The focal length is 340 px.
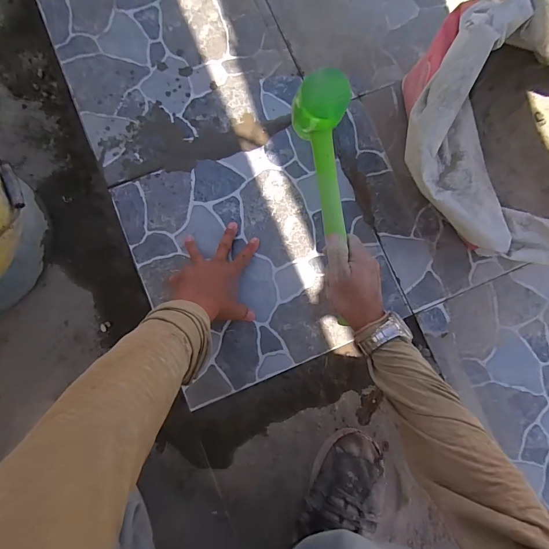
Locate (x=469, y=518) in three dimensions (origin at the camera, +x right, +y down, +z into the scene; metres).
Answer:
(0.176, 0.220, 0.311)

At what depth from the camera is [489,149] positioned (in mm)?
533

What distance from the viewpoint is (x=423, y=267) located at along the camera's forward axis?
612 mm

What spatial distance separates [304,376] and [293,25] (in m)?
0.658

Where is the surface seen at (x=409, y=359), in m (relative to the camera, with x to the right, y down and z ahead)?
(0.156, 0.098, 0.398)

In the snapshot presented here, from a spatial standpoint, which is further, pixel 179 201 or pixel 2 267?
pixel 179 201

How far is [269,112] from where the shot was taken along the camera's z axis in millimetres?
640

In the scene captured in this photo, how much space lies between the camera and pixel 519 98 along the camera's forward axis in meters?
0.515

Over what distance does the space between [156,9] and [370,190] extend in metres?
0.537

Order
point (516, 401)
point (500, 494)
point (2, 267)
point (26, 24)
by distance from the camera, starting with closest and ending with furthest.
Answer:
point (500, 494) < point (2, 267) < point (516, 401) < point (26, 24)

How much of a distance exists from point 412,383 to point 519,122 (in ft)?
1.435

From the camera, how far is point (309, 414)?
0.571 m

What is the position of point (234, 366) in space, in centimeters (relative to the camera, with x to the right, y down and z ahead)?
(-6.7, 15.3, 57.0)

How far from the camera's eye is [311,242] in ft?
1.993

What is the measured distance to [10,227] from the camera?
0.494 m

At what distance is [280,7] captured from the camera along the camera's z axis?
0.669m

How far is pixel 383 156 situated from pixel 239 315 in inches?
15.57

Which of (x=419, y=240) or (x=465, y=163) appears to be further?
(x=419, y=240)

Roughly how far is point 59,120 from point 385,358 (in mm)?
710

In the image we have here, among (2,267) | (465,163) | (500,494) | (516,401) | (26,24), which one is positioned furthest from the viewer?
(26,24)

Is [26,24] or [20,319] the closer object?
[20,319]

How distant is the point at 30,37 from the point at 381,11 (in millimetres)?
686

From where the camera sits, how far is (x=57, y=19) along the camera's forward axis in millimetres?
653
